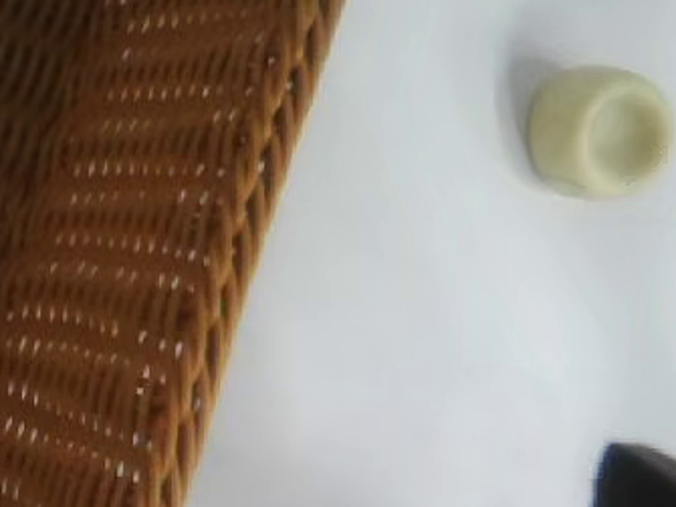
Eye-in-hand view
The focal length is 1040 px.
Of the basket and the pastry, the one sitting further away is the pastry.
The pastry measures sixty-five millimetres across.
